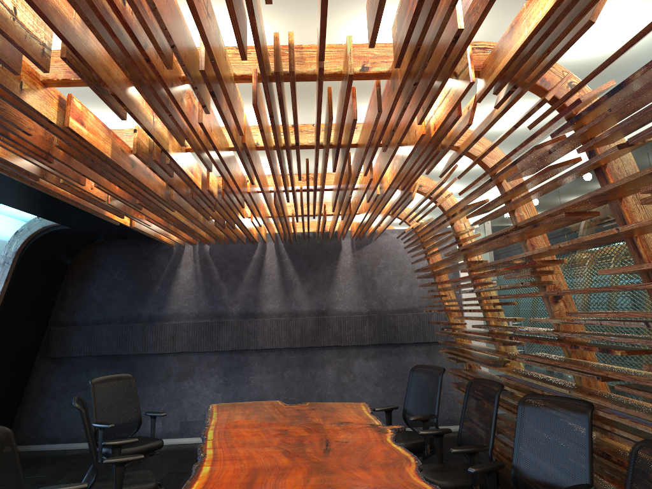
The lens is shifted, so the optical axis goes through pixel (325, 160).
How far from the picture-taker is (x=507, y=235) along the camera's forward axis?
4.09 metres

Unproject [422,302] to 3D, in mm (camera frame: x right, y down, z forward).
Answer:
(1542, 2260, 8926)

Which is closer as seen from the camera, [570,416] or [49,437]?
[570,416]

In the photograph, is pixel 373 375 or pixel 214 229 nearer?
pixel 214 229

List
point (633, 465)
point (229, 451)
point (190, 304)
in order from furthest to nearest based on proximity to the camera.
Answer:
point (190, 304)
point (229, 451)
point (633, 465)

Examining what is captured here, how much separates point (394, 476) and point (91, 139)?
112 inches

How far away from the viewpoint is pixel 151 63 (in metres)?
2.46

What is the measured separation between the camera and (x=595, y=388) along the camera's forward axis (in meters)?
3.97

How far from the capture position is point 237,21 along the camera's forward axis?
2.15 meters

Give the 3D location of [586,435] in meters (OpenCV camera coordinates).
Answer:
(1.59, 1.67, 3.40)

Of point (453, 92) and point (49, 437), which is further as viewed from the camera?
point (49, 437)

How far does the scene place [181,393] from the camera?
27.8 ft

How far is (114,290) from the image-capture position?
8.84m

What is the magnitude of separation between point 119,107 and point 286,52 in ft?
3.14

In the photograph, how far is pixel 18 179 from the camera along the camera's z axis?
173 inches

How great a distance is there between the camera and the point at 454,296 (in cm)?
735

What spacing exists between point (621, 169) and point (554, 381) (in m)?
2.12

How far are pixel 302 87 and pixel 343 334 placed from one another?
5432mm

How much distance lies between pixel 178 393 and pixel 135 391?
2.34 metres

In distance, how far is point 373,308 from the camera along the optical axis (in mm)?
8875

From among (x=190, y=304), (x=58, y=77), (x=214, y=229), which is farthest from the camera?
(x=190, y=304)

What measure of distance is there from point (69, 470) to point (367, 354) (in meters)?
4.31

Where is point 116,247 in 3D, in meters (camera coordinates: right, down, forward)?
(-3.38, 1.40, 9.01)
